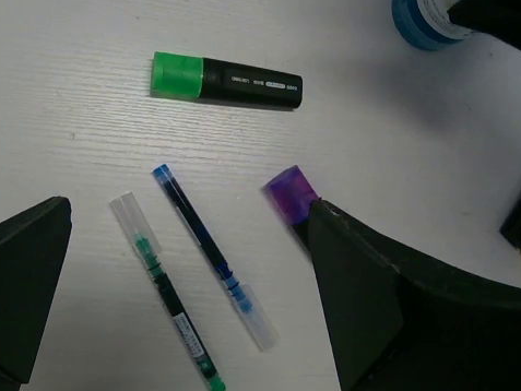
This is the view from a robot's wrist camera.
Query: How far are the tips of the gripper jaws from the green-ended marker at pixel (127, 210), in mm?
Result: 133 millimetres
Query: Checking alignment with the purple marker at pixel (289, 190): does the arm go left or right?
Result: right
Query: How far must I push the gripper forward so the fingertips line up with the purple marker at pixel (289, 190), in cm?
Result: 8.5 centimetres
